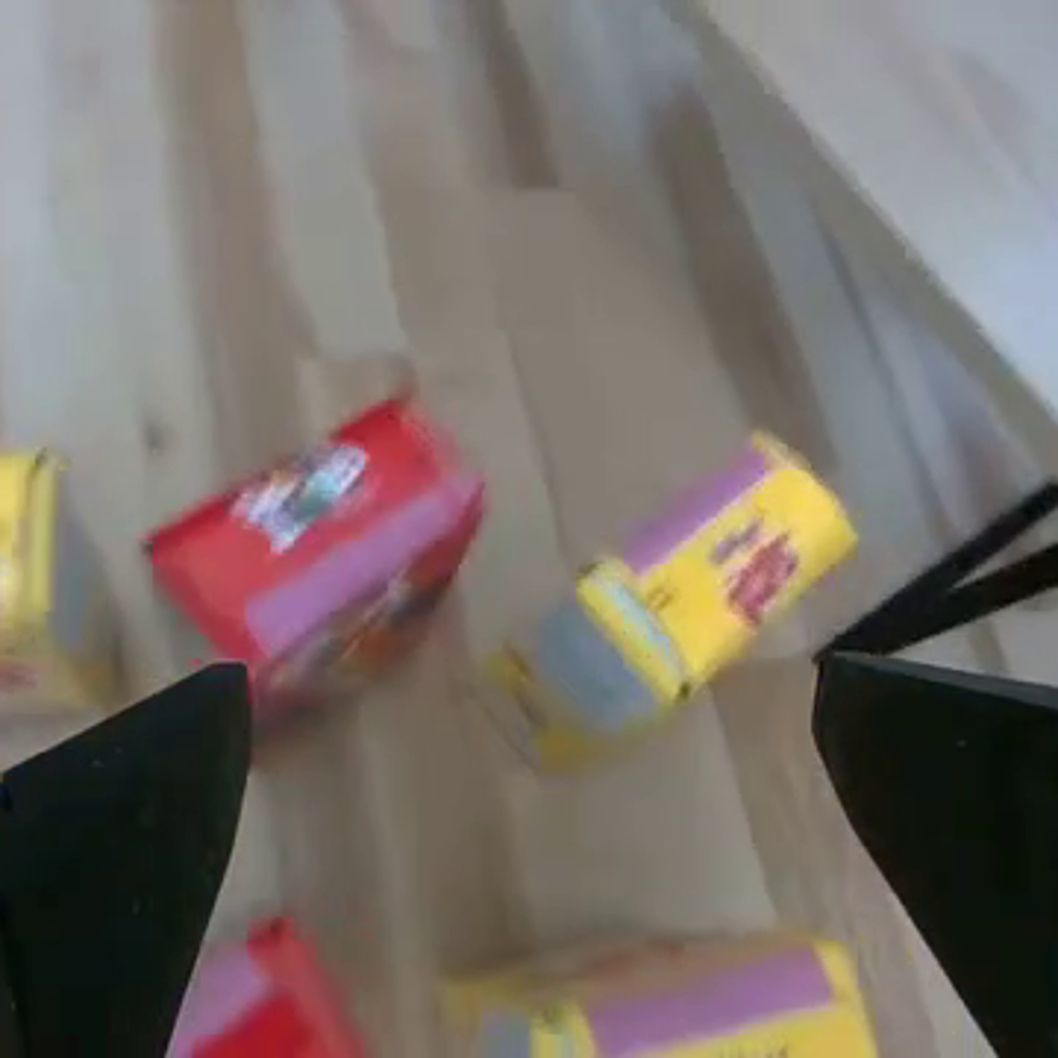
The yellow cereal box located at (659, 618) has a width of 35 millimetres.
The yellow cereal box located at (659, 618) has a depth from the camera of 228 millimetres.
